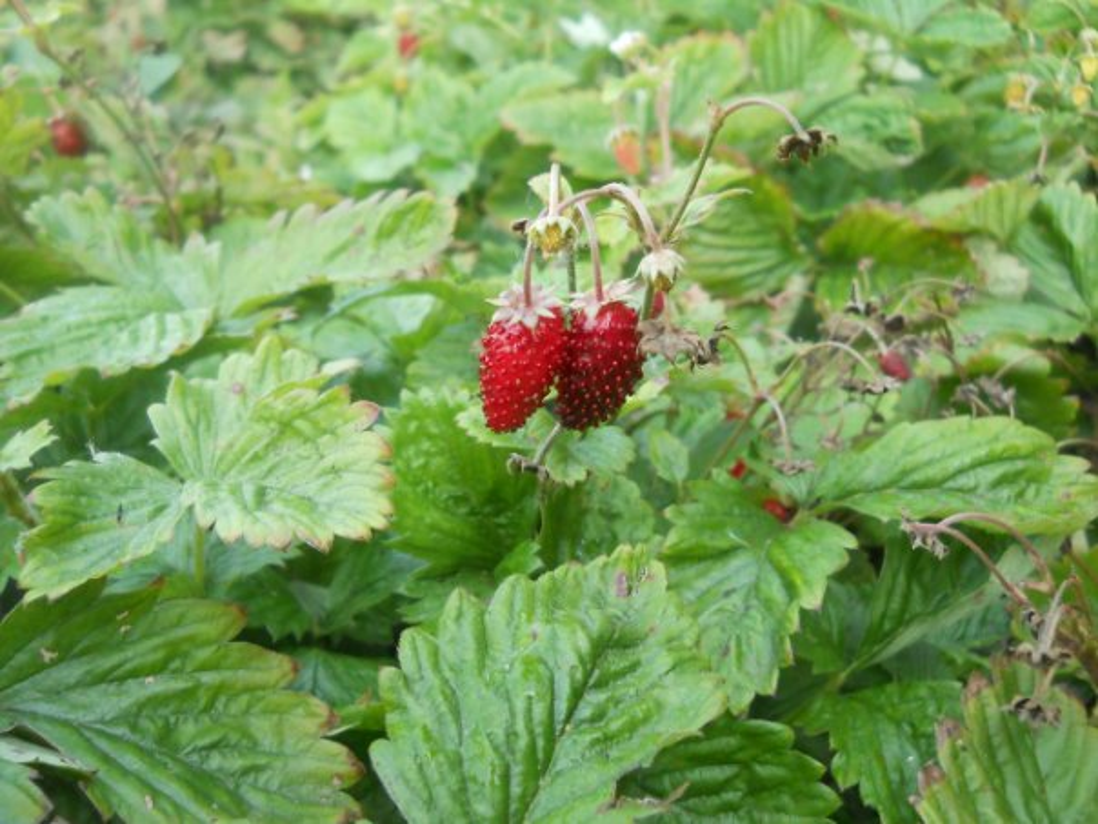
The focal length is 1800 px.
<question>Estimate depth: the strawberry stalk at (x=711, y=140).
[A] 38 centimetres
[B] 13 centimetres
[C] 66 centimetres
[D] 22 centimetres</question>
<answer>[D]</answer>
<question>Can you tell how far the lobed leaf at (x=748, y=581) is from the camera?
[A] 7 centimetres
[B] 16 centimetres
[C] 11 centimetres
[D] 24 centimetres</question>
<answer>[D]</answer>
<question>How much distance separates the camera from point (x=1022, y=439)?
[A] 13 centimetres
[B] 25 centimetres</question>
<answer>[B]</answer>
